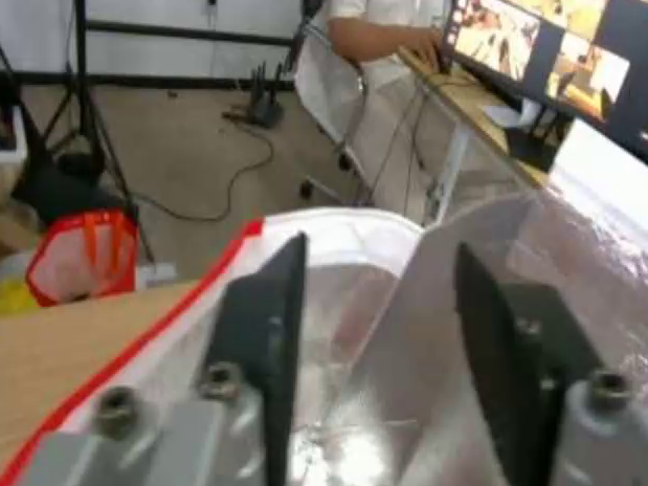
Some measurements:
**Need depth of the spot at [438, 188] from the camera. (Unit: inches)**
60.9

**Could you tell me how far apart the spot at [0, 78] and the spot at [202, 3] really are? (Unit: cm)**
104.9

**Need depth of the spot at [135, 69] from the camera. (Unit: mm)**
2752

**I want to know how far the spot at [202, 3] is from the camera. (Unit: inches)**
110.0

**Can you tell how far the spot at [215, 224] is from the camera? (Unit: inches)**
87.0

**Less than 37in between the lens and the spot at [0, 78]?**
no

